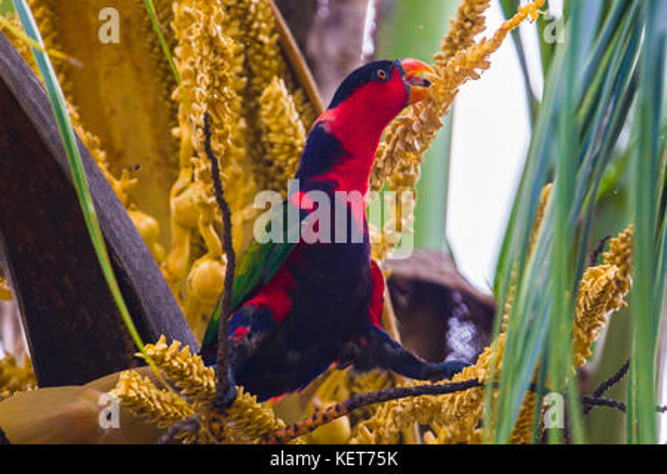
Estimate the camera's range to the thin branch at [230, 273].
585 millimetres

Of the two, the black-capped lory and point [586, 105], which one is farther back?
The black-capped lory

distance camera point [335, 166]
727 millimetres

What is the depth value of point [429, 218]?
783 millimetres

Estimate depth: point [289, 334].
708 millimetres

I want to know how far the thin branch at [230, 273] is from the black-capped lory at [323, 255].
138 millimetres

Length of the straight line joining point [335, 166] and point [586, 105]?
251 millimetres

